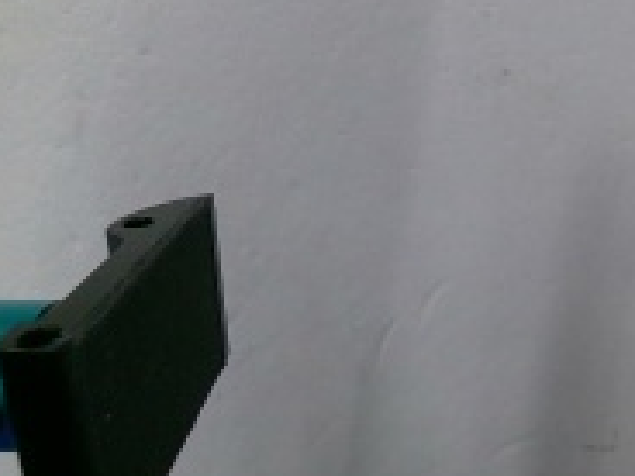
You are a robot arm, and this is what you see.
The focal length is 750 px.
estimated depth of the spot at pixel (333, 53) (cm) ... 16
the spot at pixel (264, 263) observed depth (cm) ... 17
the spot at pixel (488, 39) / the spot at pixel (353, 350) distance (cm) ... 7
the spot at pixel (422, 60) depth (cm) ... 16
